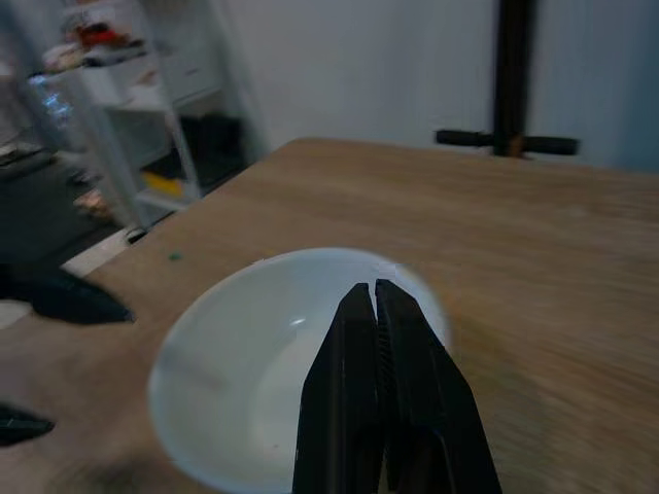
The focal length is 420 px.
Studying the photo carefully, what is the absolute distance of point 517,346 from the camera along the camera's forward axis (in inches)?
8.83

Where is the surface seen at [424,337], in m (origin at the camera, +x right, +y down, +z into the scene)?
(0.017, 0.018, 0.077)

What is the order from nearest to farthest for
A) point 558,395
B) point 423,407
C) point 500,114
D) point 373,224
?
point 423,407 < point 558,395 < point 373,224 < point 500,114

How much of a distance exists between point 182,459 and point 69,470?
0.318 ft

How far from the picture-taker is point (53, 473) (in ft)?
0.707

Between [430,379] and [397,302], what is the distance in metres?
0.023

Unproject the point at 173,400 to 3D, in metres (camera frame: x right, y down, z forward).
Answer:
(-0.073, 0.074, 0.192)

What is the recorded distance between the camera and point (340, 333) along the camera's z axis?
0.081 m

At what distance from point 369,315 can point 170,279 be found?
11.65 inches

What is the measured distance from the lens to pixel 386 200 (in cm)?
38.0

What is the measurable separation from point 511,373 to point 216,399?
149mm

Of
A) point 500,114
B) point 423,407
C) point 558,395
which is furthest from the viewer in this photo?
point 500,114

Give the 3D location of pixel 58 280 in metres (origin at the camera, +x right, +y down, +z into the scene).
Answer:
(-0.105, 0.015, 0.160)

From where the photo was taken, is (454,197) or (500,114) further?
(500,114)

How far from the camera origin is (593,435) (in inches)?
7.05

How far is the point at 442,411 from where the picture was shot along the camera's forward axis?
0.064 metres

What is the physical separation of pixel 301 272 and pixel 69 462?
0.519 ft

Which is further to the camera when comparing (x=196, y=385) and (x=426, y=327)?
(x=196, y=385)

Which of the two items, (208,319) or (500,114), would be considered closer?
(208,319)

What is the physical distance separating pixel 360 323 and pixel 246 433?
14.6 centimetres

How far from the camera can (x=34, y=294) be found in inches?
6.31

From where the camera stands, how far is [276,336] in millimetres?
240

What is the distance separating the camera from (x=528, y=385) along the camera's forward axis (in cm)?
20.4
